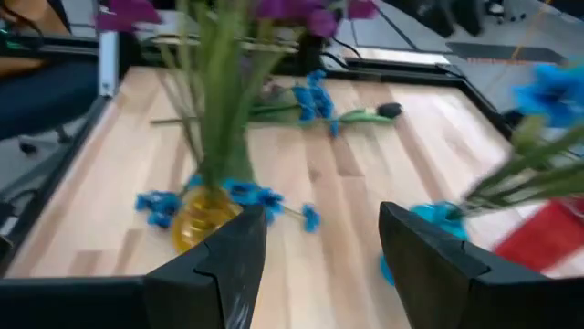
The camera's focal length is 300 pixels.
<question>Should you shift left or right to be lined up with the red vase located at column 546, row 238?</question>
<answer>Right, that's it.</answer>
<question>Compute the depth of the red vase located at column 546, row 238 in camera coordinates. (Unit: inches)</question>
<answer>Around 12.2 inches.</answer>
